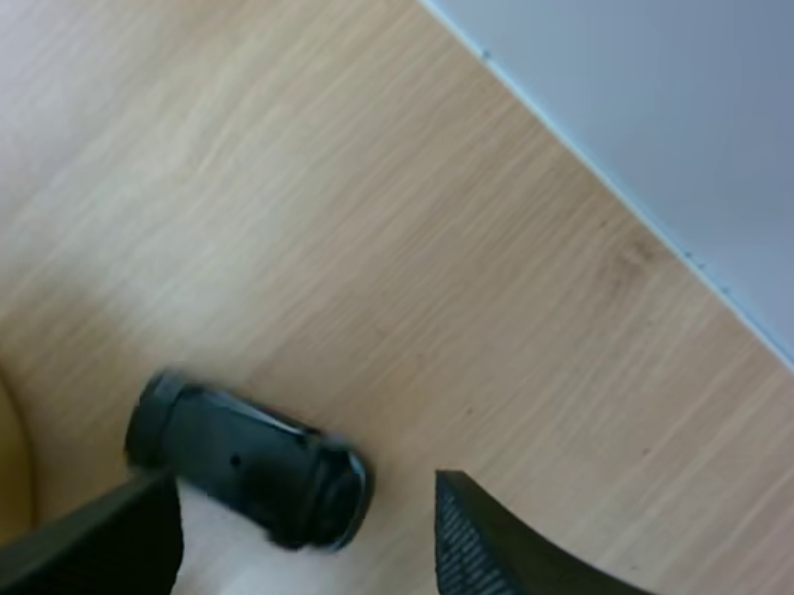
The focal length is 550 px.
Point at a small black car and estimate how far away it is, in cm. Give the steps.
Location: (250, 460)
Edge pixels: (135, 405), (363, 519)
Size in the image = sqrt((363 - 135)^2 + (519 - 405)^2) = 255 px
Physical size: about 7.3 cm
Depth = focal length * physical size / size in the image = 550 * 7.3 / 255 = 15.7 cm
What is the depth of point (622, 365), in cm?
15.3
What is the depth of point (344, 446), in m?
0.155
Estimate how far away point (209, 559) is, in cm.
15.8
